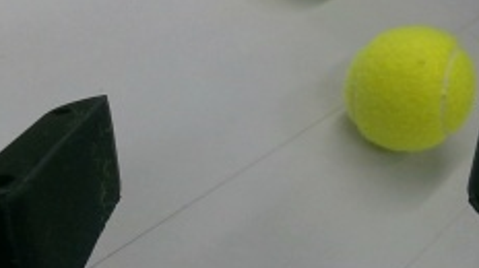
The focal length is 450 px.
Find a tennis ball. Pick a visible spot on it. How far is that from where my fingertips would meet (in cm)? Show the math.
Where the fingertips would meet: at (285, 141), depth ≈ 10.8 cm
Tennis ball: at (409, 83), depth ≈ 21.2 cm
Ahead = object depth - fingertip depth = 21.2 - 10.8 = 10.4 cm
Right of the fingertips ≈ 6.3 cm
Down from the fingertips ≈ -3.2 cm
Distance = sqrt(ahead^2 + right^2 + down^2) = sqrt(10.4^2 + 6.3^2 + (-3.2)^2) = 12.6 cm
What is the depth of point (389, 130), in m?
0.225
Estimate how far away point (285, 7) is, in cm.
33.2
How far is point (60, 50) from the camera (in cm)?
28.0
